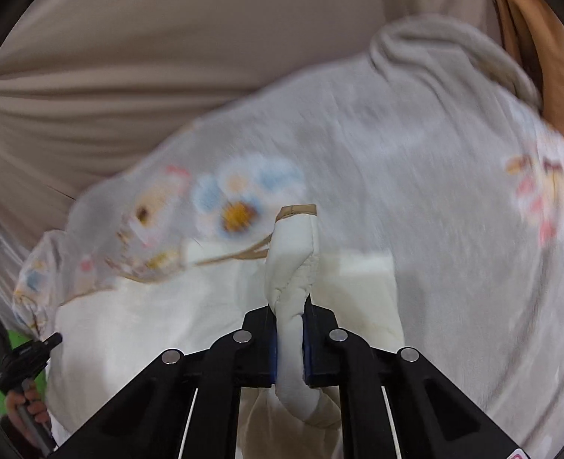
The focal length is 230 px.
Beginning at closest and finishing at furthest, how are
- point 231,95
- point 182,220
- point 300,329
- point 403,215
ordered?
point 300,329 → point 403,215 → point 182,220 → point 231,95

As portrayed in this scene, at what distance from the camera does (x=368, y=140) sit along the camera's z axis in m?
0.270

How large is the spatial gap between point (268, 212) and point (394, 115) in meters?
0.225

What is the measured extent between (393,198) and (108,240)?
561 mm

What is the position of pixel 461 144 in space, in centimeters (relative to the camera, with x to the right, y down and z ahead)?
(23.4, -11.3, 22.0)

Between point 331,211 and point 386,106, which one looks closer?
point 331,211

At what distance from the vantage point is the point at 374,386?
0.053 m

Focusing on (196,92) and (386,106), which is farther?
(196,92)

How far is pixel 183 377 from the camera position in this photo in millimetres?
63

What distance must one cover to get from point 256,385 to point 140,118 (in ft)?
1.783

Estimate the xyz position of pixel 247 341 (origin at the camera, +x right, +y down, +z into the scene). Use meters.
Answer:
(-0.013, 0.041, 0.078)

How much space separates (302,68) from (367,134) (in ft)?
0.843

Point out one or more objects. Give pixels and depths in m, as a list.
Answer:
- cream quilt (295, 266): 0.111 m
- floral blanket (417, 177): 0.226 m

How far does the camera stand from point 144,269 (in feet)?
1.102

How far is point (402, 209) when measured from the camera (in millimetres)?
215

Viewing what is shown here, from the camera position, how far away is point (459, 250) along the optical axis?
0.170 meters

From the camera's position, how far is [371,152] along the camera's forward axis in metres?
0.260

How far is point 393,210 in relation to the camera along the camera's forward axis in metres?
0.219
